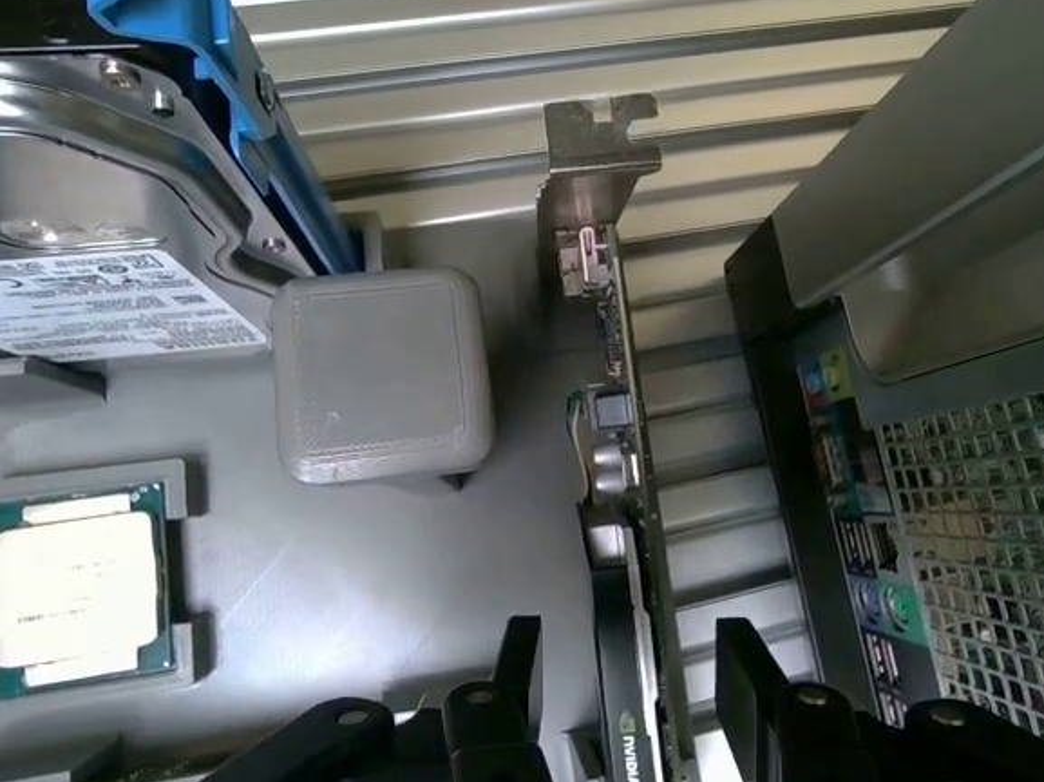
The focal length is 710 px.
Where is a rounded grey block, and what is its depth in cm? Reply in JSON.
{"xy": [380, 373], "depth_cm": 9.6}
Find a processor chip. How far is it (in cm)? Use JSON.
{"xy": [75, 592], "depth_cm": 19.7}
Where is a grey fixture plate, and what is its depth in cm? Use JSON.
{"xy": [417, 600], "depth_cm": 22.2}
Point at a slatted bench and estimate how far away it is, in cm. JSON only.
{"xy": [635, 38], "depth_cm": 27.6}
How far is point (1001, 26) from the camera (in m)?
0.115
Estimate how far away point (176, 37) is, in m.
0.089
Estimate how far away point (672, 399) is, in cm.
25.1
